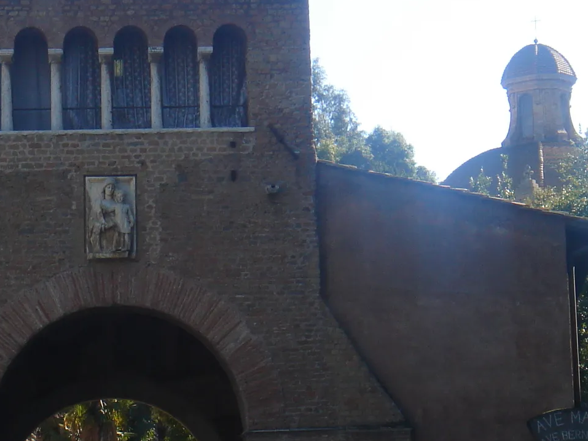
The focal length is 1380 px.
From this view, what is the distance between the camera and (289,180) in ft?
62.7

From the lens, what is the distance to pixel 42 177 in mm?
18720

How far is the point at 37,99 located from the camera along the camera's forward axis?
19.3 m

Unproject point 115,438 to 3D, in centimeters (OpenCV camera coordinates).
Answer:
(-503, 613, 3863)

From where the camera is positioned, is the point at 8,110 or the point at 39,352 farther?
the point at 39,352

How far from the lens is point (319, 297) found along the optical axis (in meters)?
18.8

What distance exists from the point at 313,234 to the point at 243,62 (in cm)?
272

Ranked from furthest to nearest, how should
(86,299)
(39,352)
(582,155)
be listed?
(582,155) > (39,352) > (86,299)

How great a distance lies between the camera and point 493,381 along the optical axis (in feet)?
62.4

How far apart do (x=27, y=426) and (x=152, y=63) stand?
23.3 feet

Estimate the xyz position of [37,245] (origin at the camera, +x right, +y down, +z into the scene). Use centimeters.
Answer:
(-347, 34, 1858)

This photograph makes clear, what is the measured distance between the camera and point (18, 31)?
1909cm

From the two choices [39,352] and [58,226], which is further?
[39,352]

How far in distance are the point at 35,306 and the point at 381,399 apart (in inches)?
190

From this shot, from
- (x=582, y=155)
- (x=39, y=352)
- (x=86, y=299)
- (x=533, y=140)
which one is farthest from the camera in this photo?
(x=533, y=140)

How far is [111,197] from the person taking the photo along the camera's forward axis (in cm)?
1873

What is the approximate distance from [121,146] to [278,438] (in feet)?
14.8

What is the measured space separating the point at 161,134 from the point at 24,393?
5.99 m

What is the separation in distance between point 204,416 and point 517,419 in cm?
686

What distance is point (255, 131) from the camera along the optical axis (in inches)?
756

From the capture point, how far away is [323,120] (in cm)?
5896

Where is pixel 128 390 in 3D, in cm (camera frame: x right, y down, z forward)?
(-284, 293, 2359)

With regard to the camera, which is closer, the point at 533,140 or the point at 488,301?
the point at 488,301
